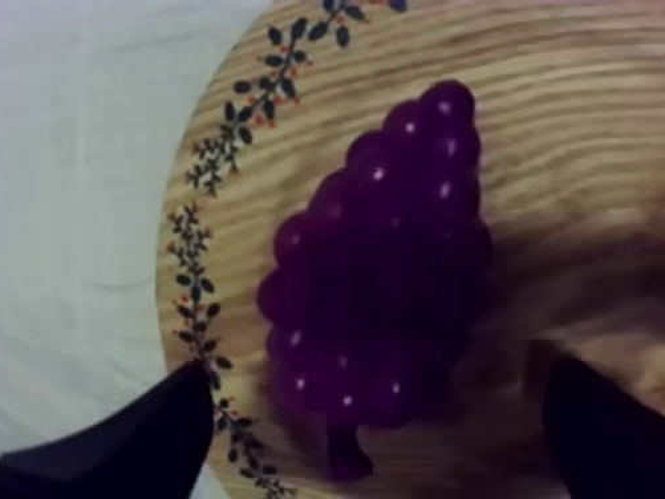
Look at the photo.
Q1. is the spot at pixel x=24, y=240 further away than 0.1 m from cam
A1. Yes

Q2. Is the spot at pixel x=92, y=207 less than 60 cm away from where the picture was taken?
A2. Yes

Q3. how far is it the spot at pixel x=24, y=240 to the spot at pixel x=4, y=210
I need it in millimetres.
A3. 27

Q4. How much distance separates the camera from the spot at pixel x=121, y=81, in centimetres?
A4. 21.8

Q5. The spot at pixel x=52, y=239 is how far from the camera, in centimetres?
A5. 25.4

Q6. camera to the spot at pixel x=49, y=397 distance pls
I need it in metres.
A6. 0.286

